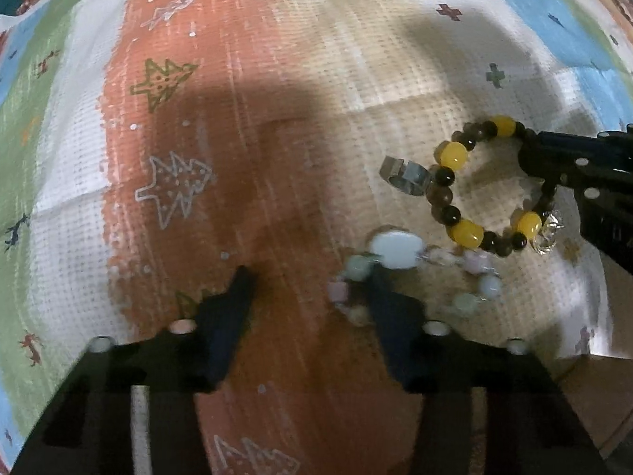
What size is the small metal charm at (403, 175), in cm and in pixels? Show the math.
True size: about 2.2 cm
Opposite edges: (381, 166), (428, 185)
Size in the image = sqrt((428 - 381)^2 + (185 - 166)^2) = 51 px
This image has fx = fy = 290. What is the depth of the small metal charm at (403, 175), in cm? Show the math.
Depth = focal length * true size / size in the image = 290 * 2.2 / 51 = 12.5 cm
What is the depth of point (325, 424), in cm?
9.2
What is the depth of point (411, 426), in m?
0.092
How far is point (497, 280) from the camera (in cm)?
10.7
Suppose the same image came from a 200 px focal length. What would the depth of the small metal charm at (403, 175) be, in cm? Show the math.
Depth = focal length * true size / size in the image = 200 * 2.2 / 51 = 8.6 cm
